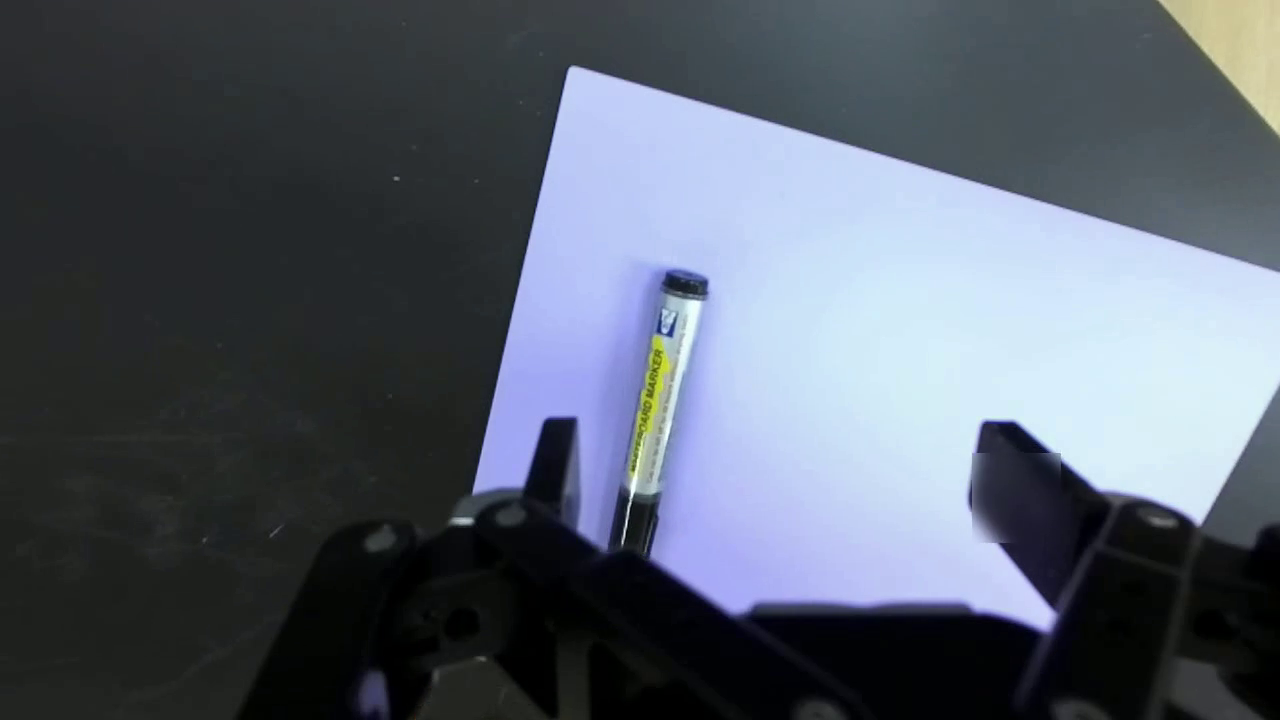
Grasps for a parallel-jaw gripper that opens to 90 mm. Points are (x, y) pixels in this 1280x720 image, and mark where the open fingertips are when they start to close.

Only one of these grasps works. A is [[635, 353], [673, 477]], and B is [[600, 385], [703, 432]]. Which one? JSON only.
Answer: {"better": "B", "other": "finger_hits_object"}

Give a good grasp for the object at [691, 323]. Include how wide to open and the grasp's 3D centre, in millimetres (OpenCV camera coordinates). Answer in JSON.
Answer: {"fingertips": [[607, 396], [707, 411]], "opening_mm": 41, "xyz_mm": [5, 16, 296]}

